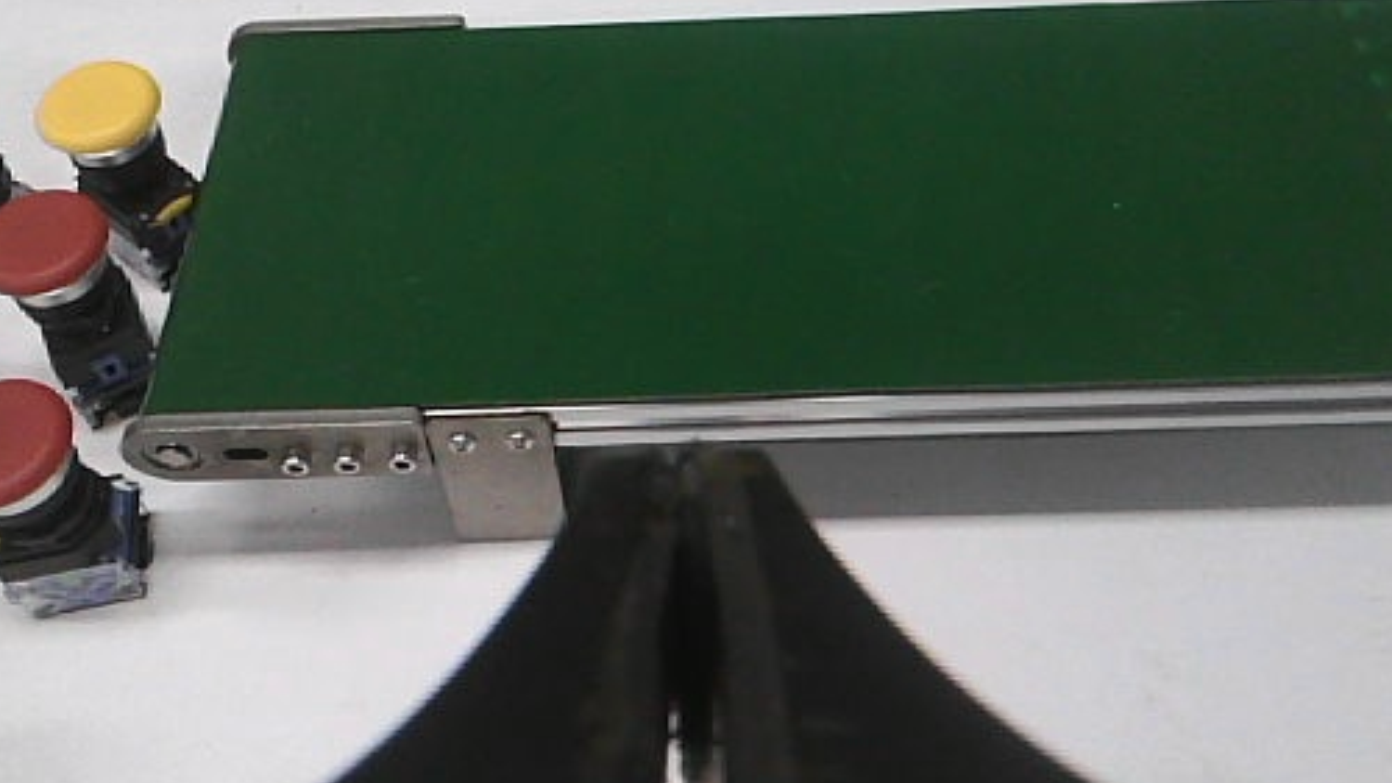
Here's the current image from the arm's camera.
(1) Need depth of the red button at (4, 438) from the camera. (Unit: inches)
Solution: 14.0 inches
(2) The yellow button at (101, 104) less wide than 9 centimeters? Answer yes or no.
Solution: Yes
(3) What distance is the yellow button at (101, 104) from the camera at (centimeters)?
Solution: 43.3 centimeters
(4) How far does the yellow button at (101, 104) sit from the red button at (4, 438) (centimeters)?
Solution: 12.1 centimeters
